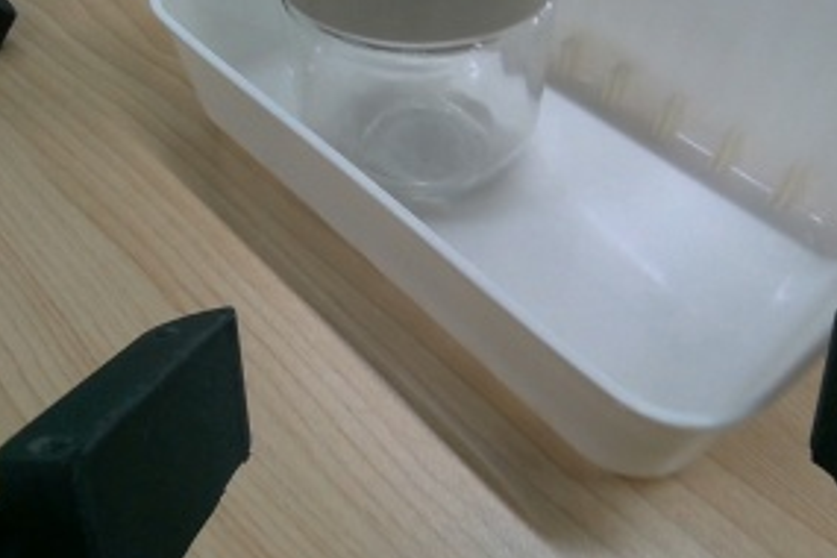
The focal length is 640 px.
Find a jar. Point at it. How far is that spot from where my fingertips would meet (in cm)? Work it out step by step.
Where the fingertips would meet: at (522, 336), depth ≈ 11.2 cm
Jar: at (418, 19), depth ≈ 15.2 cm
Forward = object depth - fingertip depth = 15.2 - 11.2 = 4.0 cm
Right of the fingertips ≈ -2.2 cm
Down from the fingertips ≈ -7.3 cm
Distance = √(forward² + right² + down²) = √(4.0² + (-2.2)² + (-7.3)²) = 8.6 cm
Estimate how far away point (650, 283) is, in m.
0.207
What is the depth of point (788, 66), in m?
0.203
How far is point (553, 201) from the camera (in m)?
0.227
